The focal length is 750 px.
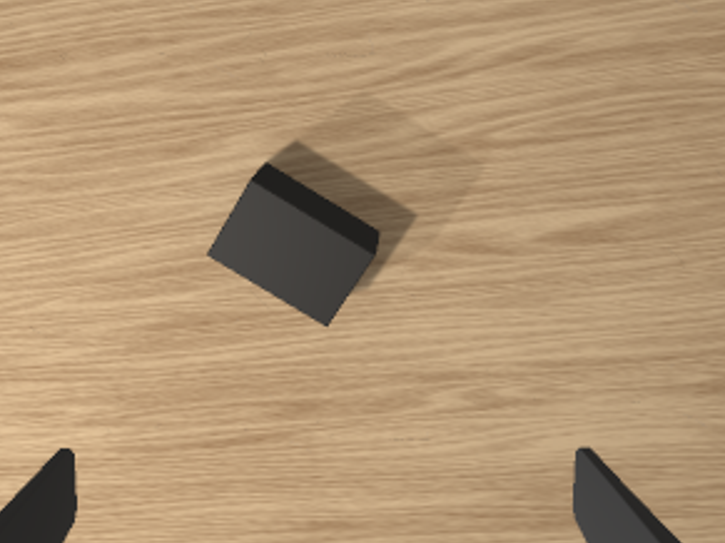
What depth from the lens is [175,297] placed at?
48.5cm

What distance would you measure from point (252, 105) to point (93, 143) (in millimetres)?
104

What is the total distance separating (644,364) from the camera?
0.473 m

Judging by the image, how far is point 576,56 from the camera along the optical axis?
40.7 cm

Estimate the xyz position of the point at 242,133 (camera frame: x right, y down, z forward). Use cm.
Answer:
(-7.2, -8.3, 44.0)

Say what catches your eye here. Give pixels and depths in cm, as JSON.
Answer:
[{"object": "box", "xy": [295, 245], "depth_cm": 41.9}]

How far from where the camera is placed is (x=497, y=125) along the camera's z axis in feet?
1.396

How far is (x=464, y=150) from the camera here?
0.432m

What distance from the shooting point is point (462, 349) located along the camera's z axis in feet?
1.576

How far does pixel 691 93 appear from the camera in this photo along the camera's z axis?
1.345 ft

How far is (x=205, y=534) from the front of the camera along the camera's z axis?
0.553m

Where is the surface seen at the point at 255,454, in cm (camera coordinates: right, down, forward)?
(-7.4, 12.5, 52.4)
